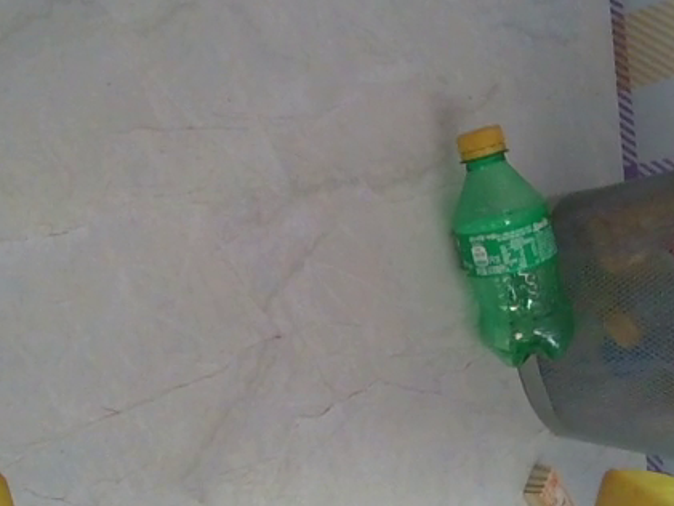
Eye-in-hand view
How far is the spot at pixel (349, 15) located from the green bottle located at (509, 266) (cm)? 18.9 cm
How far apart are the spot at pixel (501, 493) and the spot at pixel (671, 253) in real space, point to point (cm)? 20.6 cm
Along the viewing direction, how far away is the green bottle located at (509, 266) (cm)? 41.3 cm
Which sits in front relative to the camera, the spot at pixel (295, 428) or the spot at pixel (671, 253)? The spot at pixel (295, 428)
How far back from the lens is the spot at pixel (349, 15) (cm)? 39.4 cm
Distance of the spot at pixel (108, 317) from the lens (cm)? 26.5 cm
